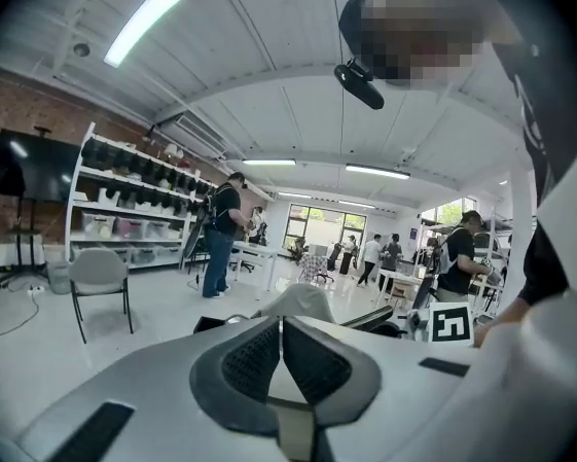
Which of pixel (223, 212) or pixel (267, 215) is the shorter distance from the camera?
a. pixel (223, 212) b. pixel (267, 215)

a.

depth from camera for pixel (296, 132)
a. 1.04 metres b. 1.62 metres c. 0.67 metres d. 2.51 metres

d.

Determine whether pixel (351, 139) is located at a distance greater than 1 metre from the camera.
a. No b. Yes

b.

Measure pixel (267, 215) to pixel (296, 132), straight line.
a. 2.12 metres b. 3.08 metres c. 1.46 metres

b.

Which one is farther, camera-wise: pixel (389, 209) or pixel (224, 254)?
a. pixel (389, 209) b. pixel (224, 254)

a.

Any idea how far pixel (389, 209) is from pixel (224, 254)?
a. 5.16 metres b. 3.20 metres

a.

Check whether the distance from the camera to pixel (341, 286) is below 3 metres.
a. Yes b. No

b.

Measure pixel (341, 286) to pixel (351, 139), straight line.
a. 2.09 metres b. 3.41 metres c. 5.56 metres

b.

